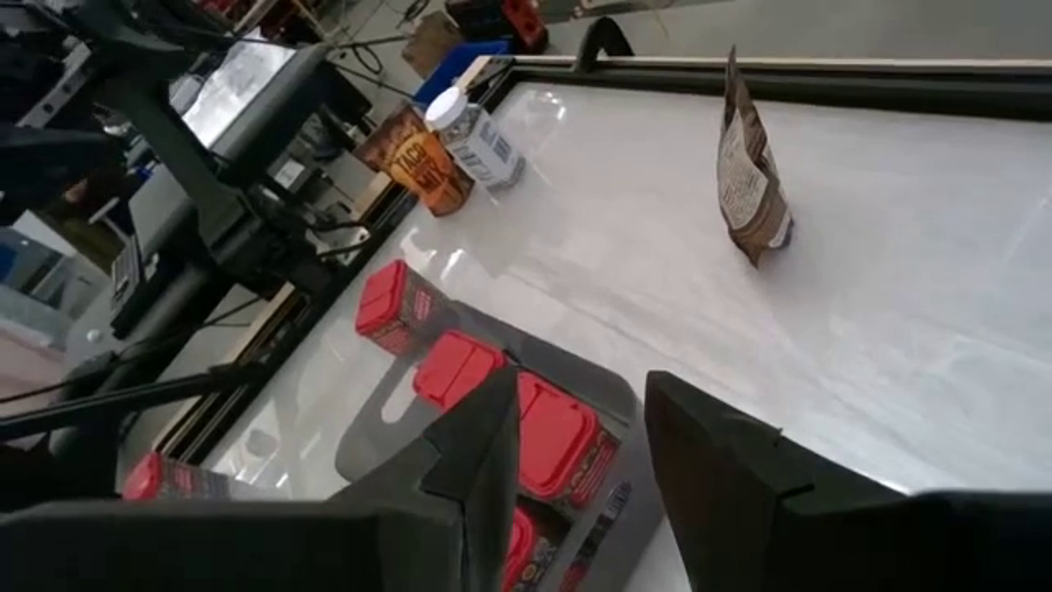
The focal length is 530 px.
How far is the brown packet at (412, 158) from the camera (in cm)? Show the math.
Physical span ≈ 12.0 cm
Edge pixels: (379, 127), (462, 204)
Span in pixels = √((462 - 379)² + (204 - 127)²) = 113 px
Distance = focal length · physical span / span in pixels = 530 · 12.0 / 113 = 56.3 cm
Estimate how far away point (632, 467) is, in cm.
24.5
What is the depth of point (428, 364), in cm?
34.5
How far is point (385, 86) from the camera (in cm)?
379.0
